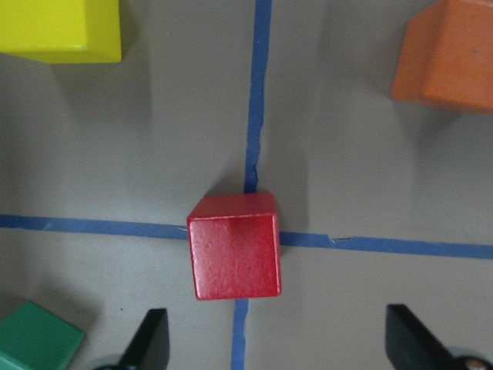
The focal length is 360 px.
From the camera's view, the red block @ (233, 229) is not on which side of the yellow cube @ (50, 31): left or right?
Left
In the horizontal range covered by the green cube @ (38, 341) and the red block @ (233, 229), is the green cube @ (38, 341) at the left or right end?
Left
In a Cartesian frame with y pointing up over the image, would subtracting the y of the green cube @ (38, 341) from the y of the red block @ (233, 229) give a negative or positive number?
Positive
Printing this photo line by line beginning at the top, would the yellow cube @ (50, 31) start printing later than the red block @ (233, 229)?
No
